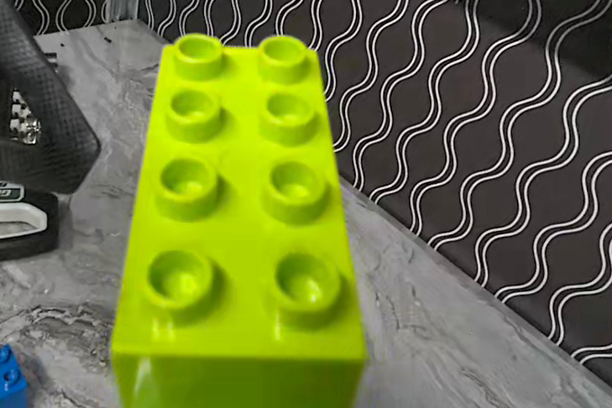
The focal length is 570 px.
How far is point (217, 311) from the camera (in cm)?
7.3
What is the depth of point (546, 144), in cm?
53.0
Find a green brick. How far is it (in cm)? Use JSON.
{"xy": [238, 332], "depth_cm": 7.1}
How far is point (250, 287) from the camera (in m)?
0.075
